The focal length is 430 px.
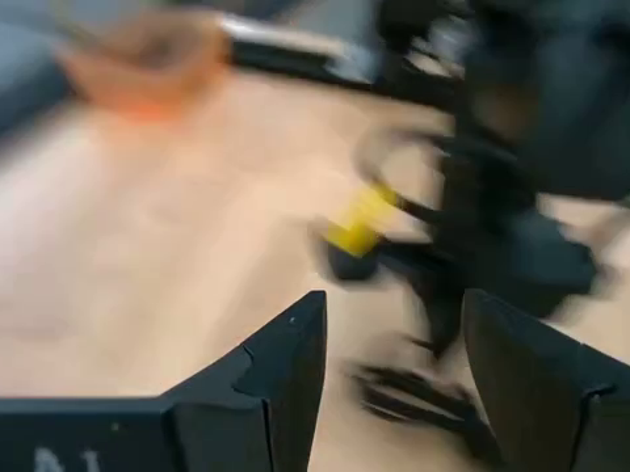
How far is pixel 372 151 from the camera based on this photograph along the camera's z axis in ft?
1.698

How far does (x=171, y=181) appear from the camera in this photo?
0.460 metres

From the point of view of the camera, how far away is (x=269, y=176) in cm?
47.4

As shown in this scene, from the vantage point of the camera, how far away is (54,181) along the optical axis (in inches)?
17.73

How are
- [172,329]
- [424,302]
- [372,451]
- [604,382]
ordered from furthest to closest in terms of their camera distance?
[172,329]
[372,451]
[424,302]
[604,382]

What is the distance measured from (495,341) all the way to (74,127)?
561 mm

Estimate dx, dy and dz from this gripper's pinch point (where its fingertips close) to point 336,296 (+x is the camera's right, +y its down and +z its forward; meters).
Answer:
(-0.001, 0.032, 0.252)

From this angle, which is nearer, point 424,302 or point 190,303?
point 424,302

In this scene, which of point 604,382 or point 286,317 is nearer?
point 604,382

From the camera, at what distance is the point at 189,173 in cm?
47.0

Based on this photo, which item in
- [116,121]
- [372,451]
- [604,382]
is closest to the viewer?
[604,382]

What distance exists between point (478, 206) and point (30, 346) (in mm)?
319

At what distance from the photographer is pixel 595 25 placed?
0.135 metres

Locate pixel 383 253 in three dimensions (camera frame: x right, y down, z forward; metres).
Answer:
(0.039, 0.010, 0.236)

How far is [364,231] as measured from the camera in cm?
25.0

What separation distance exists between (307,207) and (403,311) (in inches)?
5.93

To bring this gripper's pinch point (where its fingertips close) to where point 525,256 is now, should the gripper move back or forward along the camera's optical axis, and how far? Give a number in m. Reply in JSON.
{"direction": "forward", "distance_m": 0.082}

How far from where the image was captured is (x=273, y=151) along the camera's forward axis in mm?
509

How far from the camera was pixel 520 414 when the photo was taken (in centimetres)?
7.2

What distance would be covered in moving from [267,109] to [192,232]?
0.792 ft

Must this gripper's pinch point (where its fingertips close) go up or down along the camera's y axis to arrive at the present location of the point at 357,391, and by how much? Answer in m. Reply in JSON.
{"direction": "down", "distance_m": 0.091}

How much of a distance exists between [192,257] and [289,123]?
247 millimetres

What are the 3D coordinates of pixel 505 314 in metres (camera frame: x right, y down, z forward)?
(0.040, 0.016, 0.085)

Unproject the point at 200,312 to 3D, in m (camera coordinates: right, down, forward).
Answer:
(-0.090, 0.061, 0.345)

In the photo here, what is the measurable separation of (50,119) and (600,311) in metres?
0.624

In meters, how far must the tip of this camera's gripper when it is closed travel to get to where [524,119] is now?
0.094

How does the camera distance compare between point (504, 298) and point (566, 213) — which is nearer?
point (504, 298)
